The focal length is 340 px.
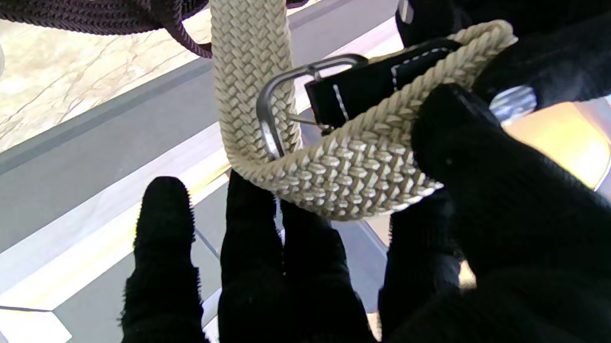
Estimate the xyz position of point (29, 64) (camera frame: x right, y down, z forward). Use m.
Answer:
(-0.201, -0.078, 0.249)

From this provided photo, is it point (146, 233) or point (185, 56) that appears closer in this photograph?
point (146, 233)

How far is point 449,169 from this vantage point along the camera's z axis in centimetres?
7.2

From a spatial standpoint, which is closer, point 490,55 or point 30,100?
point 490,55

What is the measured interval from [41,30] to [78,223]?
19.7 cm

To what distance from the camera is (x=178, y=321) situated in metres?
0.096

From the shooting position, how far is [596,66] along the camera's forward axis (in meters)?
0.094

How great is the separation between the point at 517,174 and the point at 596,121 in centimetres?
105.0

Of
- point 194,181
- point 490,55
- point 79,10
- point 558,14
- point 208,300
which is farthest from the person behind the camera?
point 194,181

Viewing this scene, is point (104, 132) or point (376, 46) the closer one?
point (104, 132)

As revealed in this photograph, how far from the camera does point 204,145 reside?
41.8cm

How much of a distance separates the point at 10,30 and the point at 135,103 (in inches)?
7.85

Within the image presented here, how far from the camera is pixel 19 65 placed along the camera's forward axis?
0.800ft

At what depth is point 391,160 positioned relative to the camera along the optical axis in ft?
0.337

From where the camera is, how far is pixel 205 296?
1.199 feet

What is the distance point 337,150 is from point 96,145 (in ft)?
1.195

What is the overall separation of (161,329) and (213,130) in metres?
0.355

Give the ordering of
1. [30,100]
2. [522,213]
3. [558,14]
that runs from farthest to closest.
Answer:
[30,100]
[558,14]
[522,213]

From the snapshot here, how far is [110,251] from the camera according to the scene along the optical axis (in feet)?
1.144

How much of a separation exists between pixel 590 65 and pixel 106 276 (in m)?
0.393

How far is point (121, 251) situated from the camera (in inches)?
13.87

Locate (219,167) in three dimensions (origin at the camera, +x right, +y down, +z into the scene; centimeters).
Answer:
(-10.3, -0.5, 41.5)

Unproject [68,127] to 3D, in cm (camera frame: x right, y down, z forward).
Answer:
(-25.5, -4.8, 37.2)
